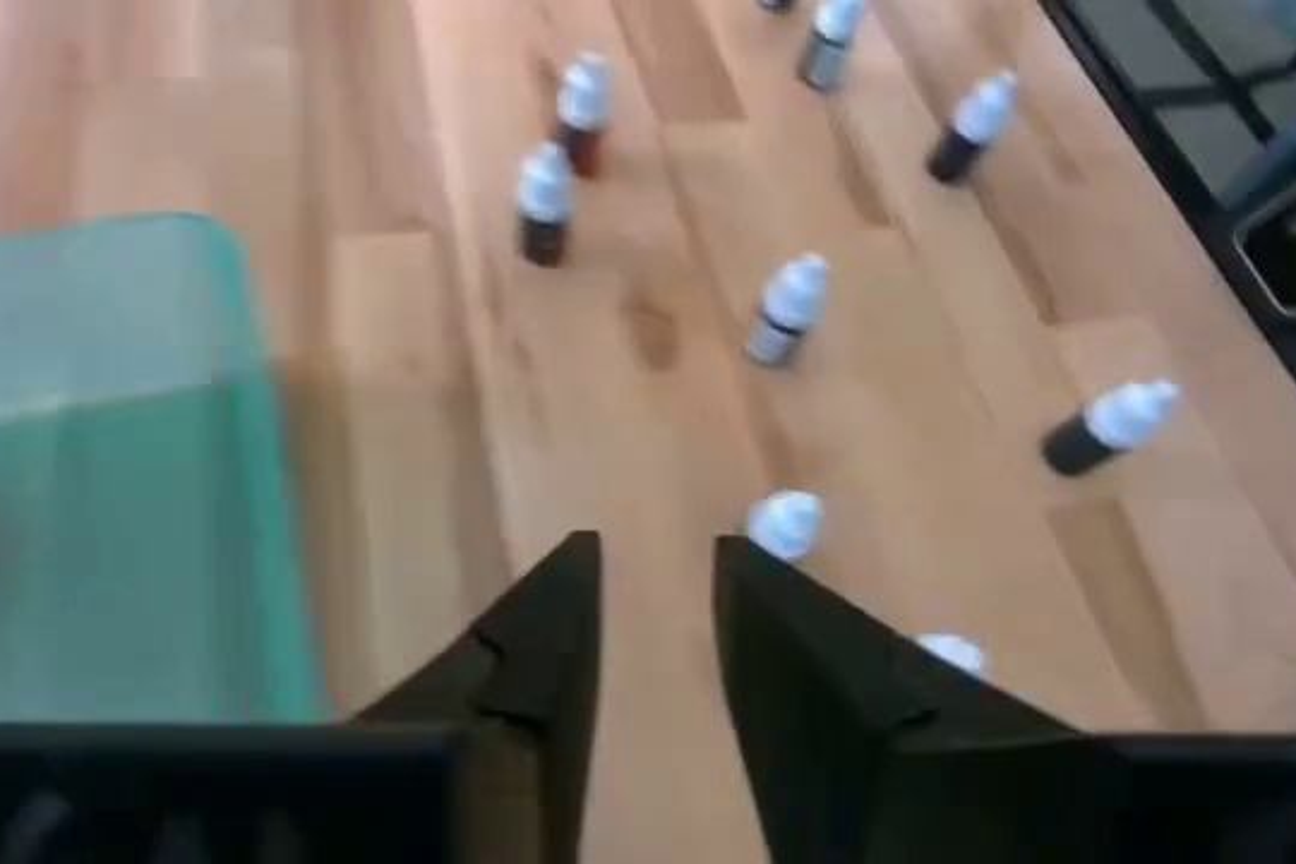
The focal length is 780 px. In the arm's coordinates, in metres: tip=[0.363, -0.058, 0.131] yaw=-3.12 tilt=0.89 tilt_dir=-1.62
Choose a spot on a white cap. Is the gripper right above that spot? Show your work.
White cap: pixel (1126, 416)
Where the gripper would land: (600, 740)
Gap right in the image ≈ 0.163 m
Gap up in the image ≈ 0.091 m
Image right, in the arm's axes = (cos(yaw), sin(yaw)) = (cos(-3.12), sin(-3.12)) = (-1.000, -0.022)
Image up, in the arm's axes = (-sin(yaw), cos(yaw)) = (0.022, -1.000)
Move = gap right × image right + gap up × image up = 0.163 × (-1.000, -0.022) + 0.091 × (0.022, -1.000) = (-0.161, -0.095) m
New position = tip + move = (0.363, -0.058) + (-0.161, -0.095) = (0.202, -0.153) m
Length of the move = √((-0.161)² + (-0.095)²) = 0.187 m
Lined up (within 0.02 m)? 0.187 ≥ 0.02, so no
